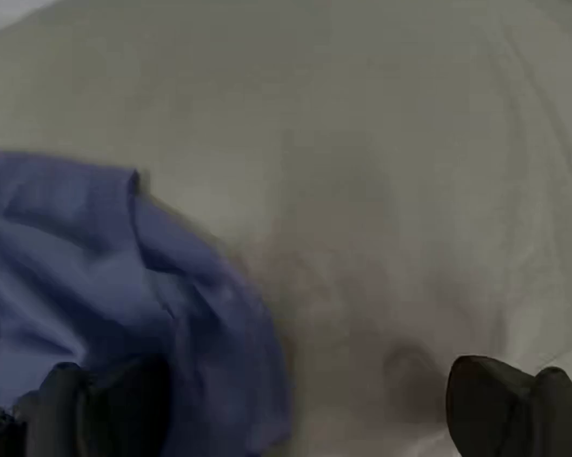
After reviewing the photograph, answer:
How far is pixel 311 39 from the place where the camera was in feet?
0.735

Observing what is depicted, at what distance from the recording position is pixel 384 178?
160 mm

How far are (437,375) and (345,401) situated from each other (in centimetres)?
4.4

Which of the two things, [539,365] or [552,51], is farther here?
[552,51]

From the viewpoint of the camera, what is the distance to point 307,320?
13.2 centimetres

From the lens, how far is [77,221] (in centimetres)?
15.6

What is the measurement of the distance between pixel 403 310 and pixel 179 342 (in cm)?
9.6

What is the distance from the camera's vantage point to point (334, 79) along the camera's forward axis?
0.198 metres

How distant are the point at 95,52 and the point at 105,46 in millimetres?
12

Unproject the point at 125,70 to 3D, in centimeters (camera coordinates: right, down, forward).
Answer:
(-14.2, -13.4, 22.1)

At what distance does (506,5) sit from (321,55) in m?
0.358

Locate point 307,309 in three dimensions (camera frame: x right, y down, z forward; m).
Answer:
(0.009, 0.036, 0.134)

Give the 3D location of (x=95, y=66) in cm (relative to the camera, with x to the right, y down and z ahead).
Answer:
(-18.7, -15.1, 23.2)

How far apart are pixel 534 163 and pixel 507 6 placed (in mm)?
337

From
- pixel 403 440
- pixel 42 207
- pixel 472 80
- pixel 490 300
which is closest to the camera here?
pixel 403 440

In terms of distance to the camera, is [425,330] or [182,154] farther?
[182,154]

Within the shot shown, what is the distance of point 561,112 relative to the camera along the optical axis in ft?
0.595

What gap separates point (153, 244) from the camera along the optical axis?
146mm

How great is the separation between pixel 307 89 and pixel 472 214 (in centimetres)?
13.2

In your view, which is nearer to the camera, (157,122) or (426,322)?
(426,322)

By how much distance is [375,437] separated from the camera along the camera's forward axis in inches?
4.33

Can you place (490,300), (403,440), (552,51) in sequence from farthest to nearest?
(552,51), (490,300), (403,440)

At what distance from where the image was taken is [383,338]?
127 mm
